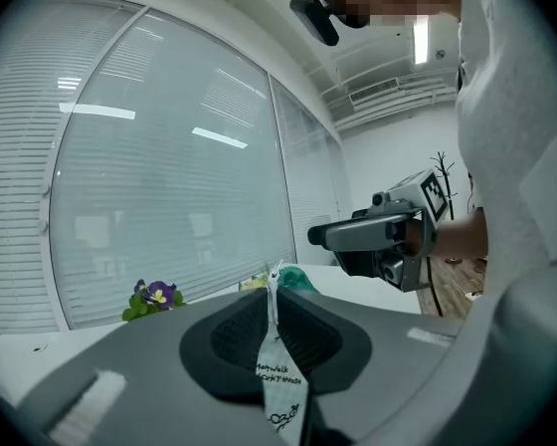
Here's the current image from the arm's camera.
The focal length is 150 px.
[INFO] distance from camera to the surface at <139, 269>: 34.5 centimeters
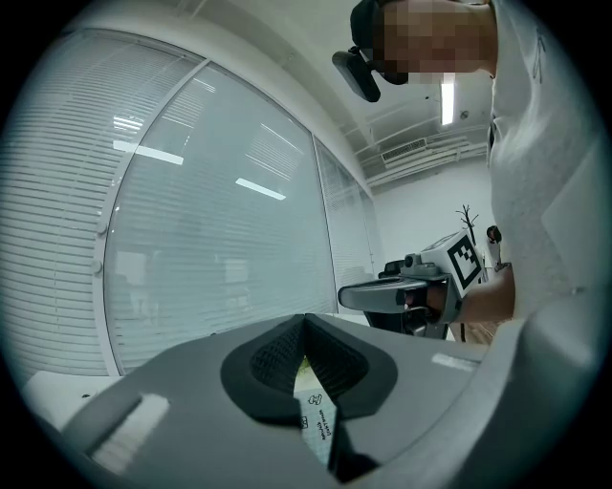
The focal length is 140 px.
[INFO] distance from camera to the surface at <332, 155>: 151.7 centimeters
